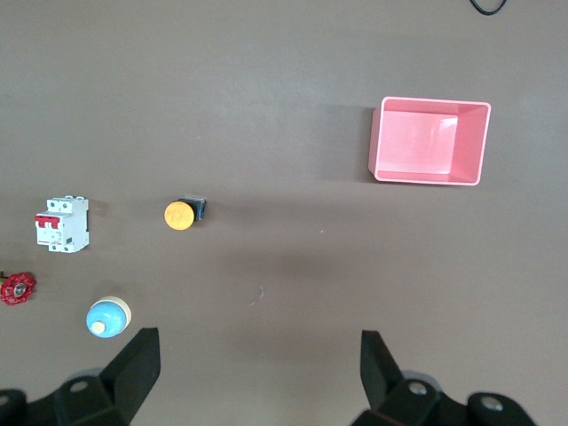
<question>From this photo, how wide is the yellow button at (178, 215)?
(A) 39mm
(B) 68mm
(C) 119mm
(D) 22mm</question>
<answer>A</answer>
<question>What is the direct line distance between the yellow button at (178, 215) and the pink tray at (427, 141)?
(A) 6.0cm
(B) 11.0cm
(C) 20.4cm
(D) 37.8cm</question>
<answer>D</answer>
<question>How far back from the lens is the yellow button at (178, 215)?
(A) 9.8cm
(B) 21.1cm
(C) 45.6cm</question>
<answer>C</answer>
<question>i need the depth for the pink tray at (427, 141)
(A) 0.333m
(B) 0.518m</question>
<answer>B</answer>
